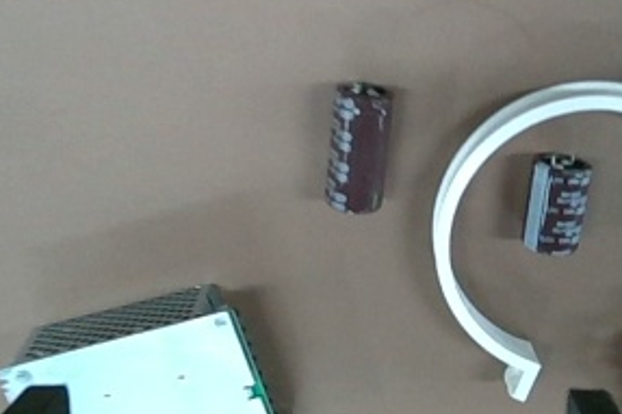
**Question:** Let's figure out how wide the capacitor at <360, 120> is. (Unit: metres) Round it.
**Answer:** 0.03 metres

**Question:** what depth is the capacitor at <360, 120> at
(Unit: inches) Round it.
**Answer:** 16 inches

